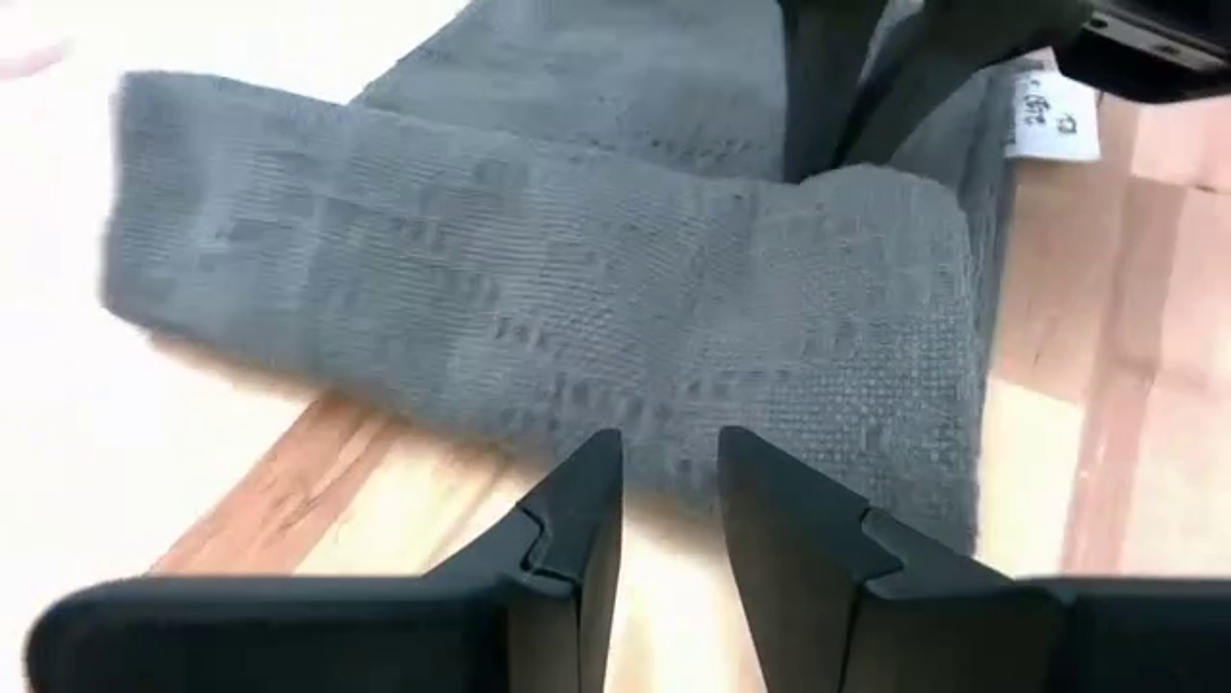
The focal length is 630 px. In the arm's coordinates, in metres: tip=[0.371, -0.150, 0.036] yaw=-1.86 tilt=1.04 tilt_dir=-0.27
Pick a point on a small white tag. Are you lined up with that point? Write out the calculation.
Small white tag: pixel (1056, 118)
Where the gripper would land, going straight down: (670, 557)
Gap right in the image ≈ 0.148 m
Gap up in the image ≈ 0.156 m
Image right, in the arm's axes = (cos(yaw), sin(yaw)) = (cos(-1.86), sin(-1.86)) = (-0.285, -0.958)
Image up, in the arm's axes = (-sin(yaw), cos(yaw)) = (0.958, -0.285)
Move = gap right × image right + gap up × image up = 0.148 × (-0.285, -0.958) + 0.156 × (0.958, -0.285) = (0.107, -0.186) m
Goal = tip + move = (0.371, -0.150) + (0.107, -0.186) = (0.478, -0.336) m
Distance to move = √(0.107² + (-0.186)²) = 0.215 m
Lined up (within 0.02 m)? 0.215 ≥ 0.02, so no
